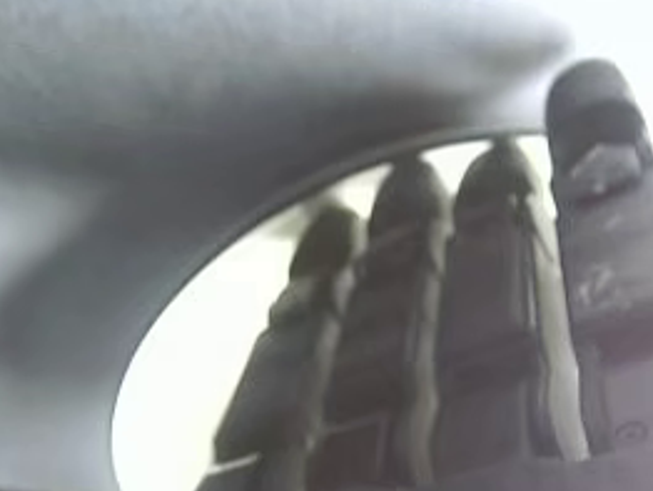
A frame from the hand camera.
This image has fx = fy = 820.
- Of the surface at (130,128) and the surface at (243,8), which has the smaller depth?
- the surface at (243,8)
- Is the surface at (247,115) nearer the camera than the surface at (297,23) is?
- nope
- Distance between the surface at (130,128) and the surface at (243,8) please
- 1.5 in
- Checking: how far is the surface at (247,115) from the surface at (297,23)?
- 1.1 in
